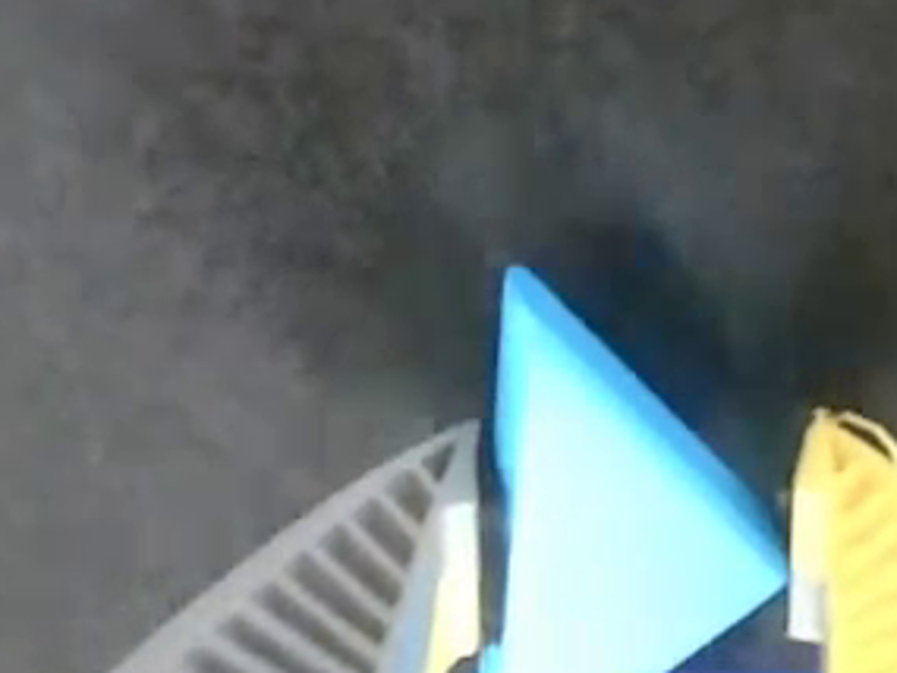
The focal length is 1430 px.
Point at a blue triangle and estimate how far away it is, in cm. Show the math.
Location: (646, 551)
Edge pixels: (507, 531), (777, 547)
Apparent size = sqrt((777 - 507)^2 + (547 - 531)^2) = 270 px
Physical size: about 2.1 cm
Distance = focal length * physical size / apparent size = 1430 * 2.1 / 270 = 11.1 cm
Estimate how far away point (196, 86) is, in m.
0.102
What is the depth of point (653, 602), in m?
0.112
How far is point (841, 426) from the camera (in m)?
0.120
